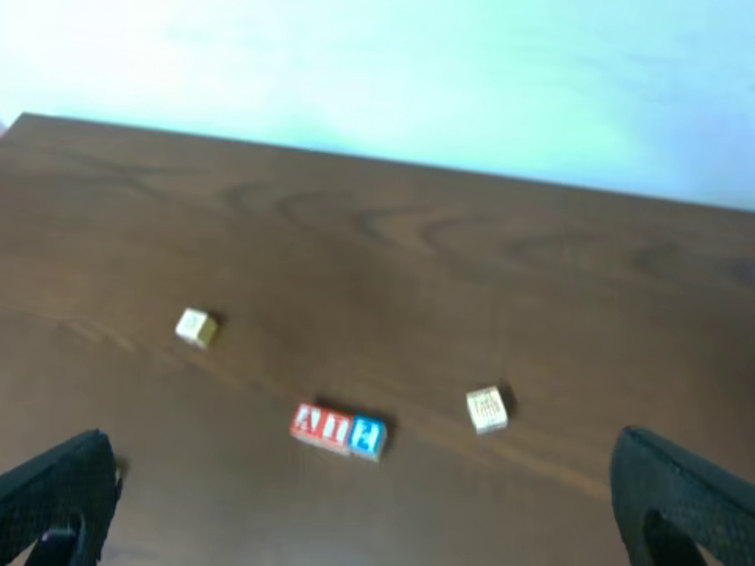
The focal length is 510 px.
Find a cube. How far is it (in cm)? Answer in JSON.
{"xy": [368, 434], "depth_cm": 49.2}
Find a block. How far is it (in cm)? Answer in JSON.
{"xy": [488, 411], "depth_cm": 48.2}
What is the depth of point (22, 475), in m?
0.075
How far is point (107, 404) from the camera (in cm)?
59.9
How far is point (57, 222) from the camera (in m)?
0.775
